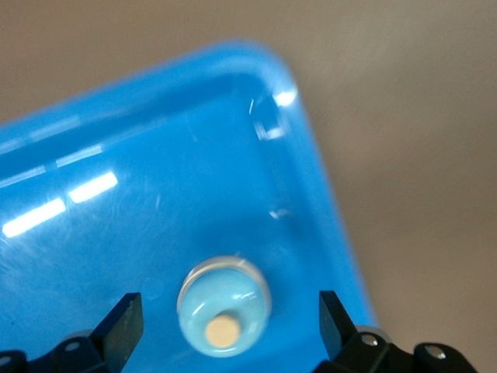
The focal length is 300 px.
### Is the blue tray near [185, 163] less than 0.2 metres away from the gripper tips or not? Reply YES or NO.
YES.

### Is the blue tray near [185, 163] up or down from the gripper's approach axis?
Up.

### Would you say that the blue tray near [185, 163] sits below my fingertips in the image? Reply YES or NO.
NO.

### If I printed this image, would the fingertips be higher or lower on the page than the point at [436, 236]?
Lower.

